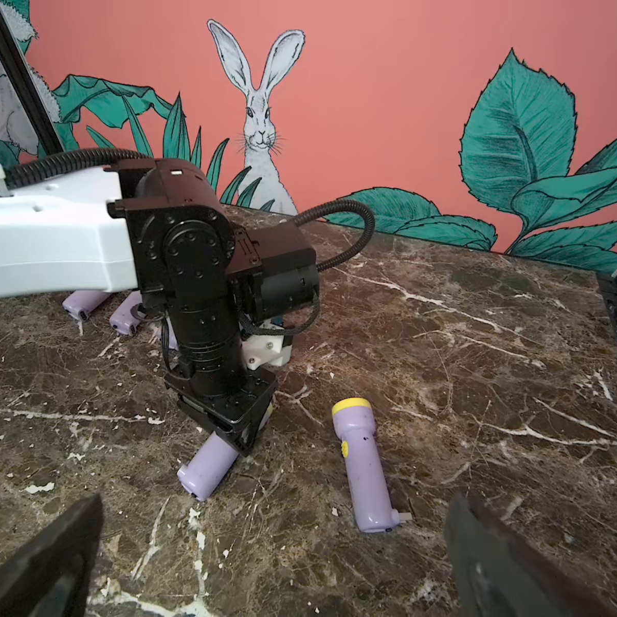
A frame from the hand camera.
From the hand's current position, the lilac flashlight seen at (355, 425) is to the right.
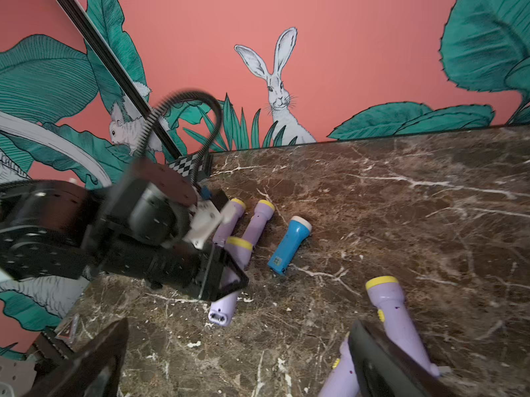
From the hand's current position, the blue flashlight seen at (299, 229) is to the right.
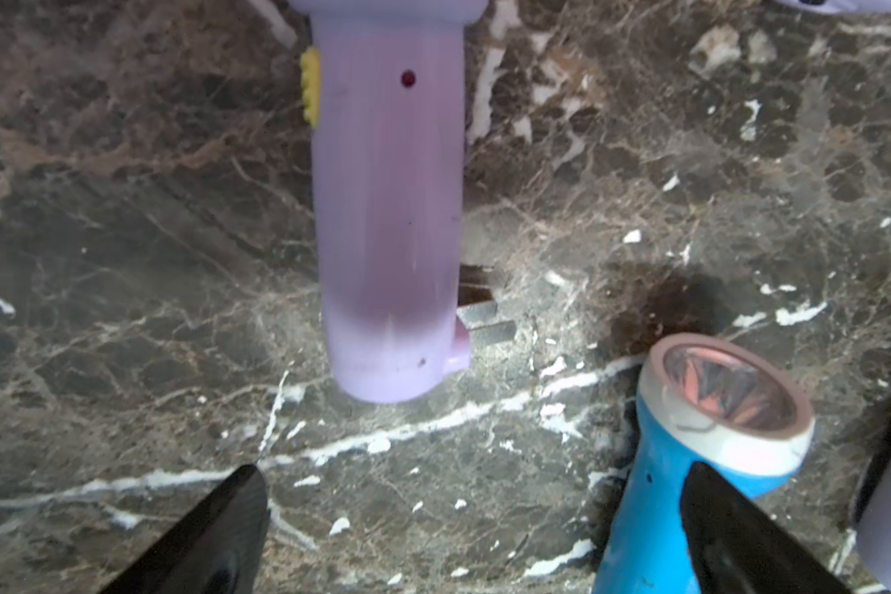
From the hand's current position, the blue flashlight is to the right.
